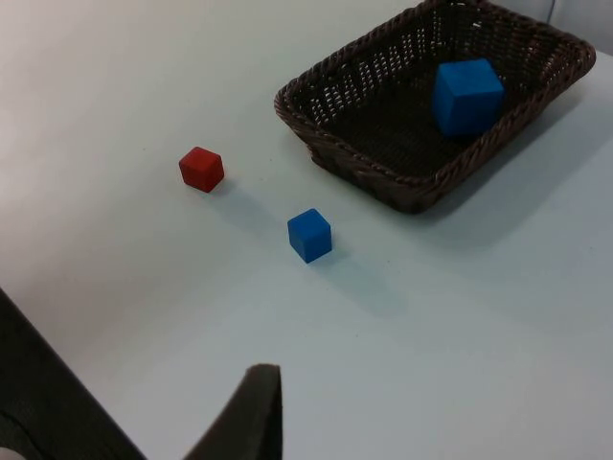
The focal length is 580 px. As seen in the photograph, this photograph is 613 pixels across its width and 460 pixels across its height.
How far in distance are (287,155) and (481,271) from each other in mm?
226

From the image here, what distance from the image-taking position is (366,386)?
424 millimetres

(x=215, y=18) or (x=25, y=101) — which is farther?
(x=215, y=18)

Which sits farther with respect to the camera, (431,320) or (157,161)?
(157,161)

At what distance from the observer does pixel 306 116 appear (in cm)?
57.2

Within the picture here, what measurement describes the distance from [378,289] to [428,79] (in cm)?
29.3

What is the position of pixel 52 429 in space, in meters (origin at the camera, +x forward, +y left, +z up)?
(0.408, 0.175, -0.127)

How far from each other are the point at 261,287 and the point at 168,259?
0.090 meters

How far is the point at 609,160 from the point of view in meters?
0.574

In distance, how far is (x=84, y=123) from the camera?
2.096 ft

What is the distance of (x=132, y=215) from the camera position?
54.6 centimetres

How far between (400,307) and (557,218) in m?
0.177

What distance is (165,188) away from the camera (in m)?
0.569

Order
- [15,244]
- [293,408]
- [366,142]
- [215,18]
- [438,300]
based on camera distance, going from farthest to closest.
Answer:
[215,18]
[366,142]
[15,244]
[438,300]
[293,408]

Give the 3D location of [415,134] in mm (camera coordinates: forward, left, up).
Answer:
(594, -111, 114)

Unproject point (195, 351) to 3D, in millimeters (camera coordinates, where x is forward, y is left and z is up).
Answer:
(448, 84, -80)

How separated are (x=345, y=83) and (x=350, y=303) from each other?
0.243 meters

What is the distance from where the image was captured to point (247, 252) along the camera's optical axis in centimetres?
51.2

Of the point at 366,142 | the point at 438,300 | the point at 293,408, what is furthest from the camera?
the point at 366,142

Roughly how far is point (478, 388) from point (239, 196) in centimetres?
27.6

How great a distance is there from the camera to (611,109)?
2.055 ft

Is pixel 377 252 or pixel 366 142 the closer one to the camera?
pixel 377 252

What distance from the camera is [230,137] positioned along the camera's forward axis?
2.023 feet
